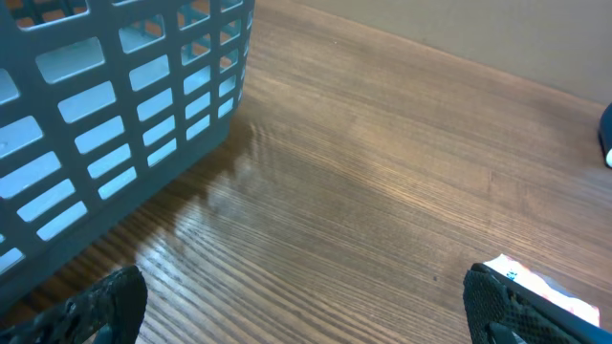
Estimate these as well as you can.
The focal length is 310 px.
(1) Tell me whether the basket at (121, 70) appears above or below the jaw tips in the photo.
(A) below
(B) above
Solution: B
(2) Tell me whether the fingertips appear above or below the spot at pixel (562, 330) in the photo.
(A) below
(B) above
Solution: B
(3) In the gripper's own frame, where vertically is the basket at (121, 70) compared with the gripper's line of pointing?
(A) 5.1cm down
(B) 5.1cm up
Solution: B
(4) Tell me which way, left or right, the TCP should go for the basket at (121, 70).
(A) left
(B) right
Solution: A
